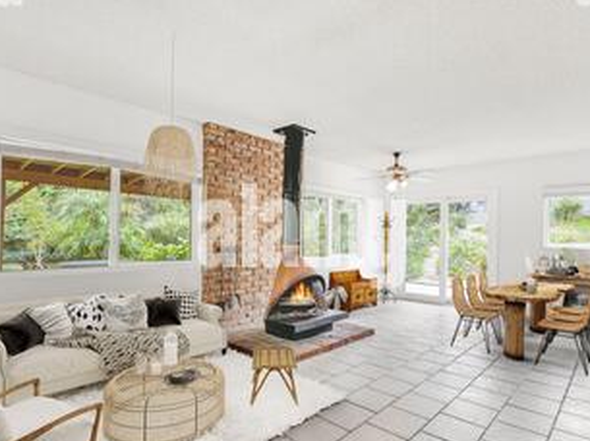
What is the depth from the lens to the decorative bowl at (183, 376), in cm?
244.5
